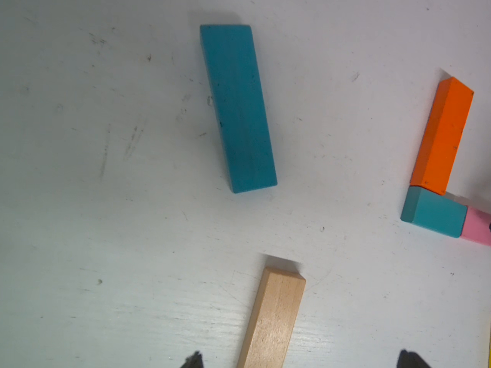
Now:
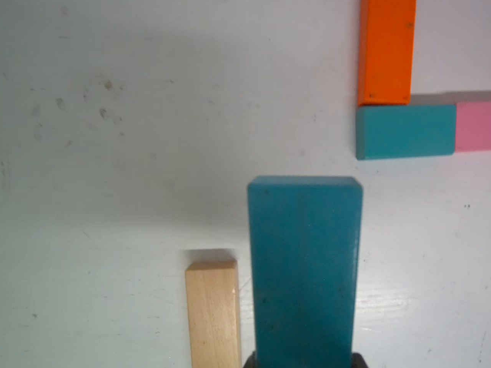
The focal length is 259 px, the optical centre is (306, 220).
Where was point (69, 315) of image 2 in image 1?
[135, 288]
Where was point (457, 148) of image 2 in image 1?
[462, 235]
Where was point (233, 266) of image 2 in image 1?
[301, 278]
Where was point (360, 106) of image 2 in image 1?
[415, 185]
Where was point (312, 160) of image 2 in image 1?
[374, 212]
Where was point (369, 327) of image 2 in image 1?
[373, 352]
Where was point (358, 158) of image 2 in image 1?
[402, 219]
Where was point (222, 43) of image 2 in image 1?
[343, 109]
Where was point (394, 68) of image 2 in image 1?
[441, 171]
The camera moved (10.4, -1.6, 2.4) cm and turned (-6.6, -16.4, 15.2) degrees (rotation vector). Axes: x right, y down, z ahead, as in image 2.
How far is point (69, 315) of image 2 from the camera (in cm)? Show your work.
Match in image 1: (135, 288)
Lens distortion: small, but non-square pixels can throw off triangulation
Estimated depth ~ 16.1 cm
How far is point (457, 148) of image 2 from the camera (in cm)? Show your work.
Match in image 1: (462, 235)
Lens distortion: small, but non-square pixels can throw off triangulation
Estimated depth ~ 16.2 cm
